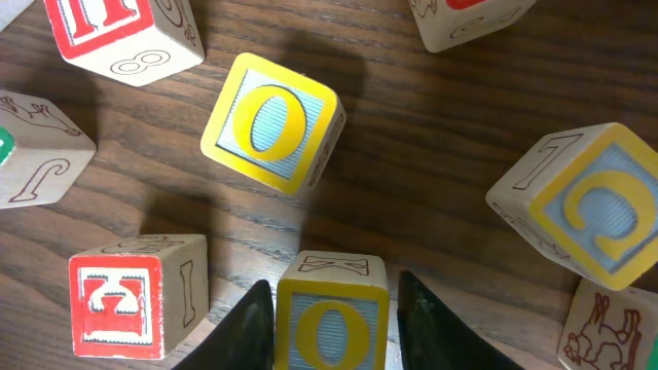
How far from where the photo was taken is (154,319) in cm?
9.3

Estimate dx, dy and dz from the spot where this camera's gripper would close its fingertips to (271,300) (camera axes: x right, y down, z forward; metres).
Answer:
(-0.015, -0.001, 0.000)

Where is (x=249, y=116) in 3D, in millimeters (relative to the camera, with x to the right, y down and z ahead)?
(-20, -17, 87)

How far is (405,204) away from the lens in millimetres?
113

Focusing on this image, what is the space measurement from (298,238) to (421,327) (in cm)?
5.6

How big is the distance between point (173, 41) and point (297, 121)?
49mm

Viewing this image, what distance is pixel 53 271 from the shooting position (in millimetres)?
131

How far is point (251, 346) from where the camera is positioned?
7.2cm

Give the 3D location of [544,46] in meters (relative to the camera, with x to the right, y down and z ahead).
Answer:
(0.070, -0.044, 0.105)

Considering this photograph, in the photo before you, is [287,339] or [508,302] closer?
[287,339]

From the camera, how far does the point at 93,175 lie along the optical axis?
12.7 centimetres

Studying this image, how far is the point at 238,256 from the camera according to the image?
121 millimetres

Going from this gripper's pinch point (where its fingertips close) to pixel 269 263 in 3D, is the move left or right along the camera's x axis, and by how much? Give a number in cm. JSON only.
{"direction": "left", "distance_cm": 2.0}

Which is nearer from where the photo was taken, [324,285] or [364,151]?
[324,285]

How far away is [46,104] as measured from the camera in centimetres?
12.2

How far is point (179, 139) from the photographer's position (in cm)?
12.2

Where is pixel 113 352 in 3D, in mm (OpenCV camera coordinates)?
(-61, 49, 95)

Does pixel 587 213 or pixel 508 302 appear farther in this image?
pixel 508 302

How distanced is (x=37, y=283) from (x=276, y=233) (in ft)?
0.331

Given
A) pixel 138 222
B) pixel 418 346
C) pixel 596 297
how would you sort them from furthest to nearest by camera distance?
pixel 138 222, pixel 596 297, pixel 418 346

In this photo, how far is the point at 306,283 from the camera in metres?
0.086

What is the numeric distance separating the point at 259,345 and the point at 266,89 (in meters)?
0.063

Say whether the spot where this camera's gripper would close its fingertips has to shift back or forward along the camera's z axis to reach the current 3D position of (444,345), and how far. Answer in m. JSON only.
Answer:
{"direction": "back", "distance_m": 0.035}

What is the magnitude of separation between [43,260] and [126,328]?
0.068 m

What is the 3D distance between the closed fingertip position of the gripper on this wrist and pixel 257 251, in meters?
0.036

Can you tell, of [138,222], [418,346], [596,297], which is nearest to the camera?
[418,346]

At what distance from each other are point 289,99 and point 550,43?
0.086m
